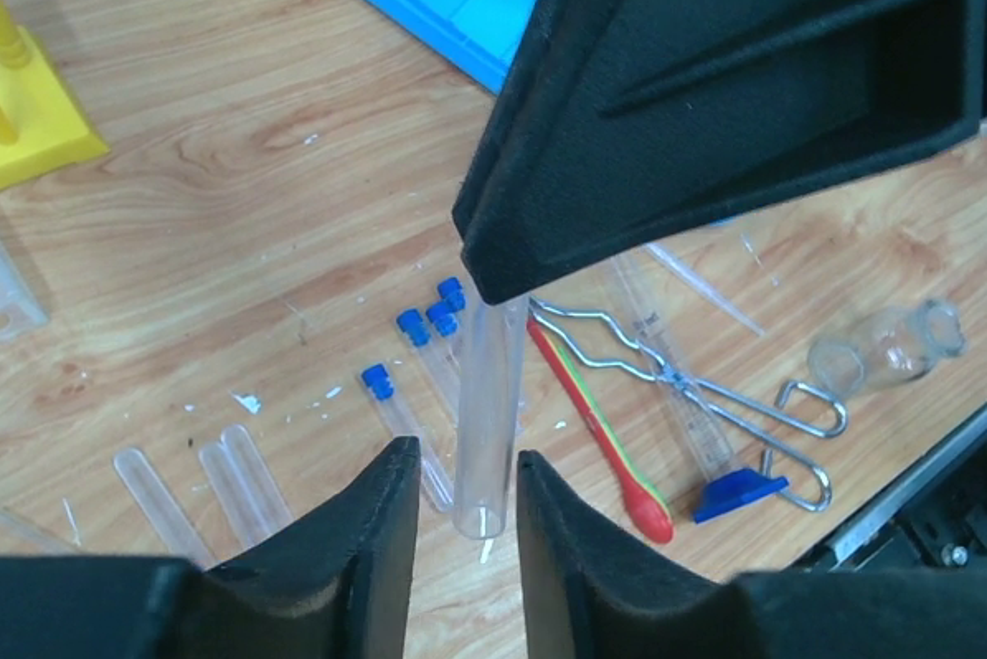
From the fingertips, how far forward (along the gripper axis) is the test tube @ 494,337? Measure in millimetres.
~13 mm
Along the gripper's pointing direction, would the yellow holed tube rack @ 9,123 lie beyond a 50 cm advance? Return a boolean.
False
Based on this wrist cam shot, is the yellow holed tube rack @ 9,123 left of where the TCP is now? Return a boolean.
True
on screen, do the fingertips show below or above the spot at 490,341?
Below
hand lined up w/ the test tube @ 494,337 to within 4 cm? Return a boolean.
True
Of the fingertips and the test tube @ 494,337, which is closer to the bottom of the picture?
The fingertips
